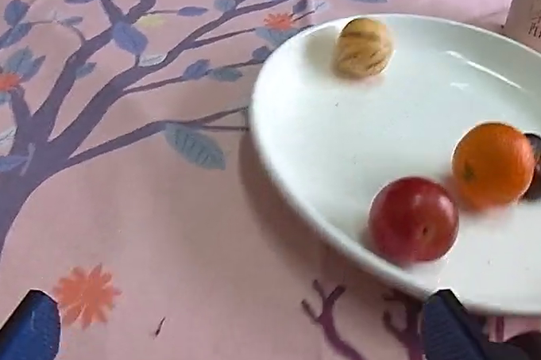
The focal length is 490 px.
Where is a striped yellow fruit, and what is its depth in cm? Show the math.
Location: (363, 50)
Opposite edges: (363, 17), (363, 78)
Size in the image = 78 - 17 = 61 px
Actual size ≈ 4.1 cm
Distance = focal length × actual size / size in the image = 490 × 4.1 / 61 = 32.9 cm
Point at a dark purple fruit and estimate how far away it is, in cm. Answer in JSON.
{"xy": [539, 346], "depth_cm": 15.6}
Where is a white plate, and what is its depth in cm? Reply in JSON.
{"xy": [332, 139], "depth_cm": 28.3}
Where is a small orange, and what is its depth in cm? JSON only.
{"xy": [495, 161], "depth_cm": 22.0}
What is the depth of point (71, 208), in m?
0.25
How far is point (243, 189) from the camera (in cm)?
25.8
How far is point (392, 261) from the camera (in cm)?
20.9
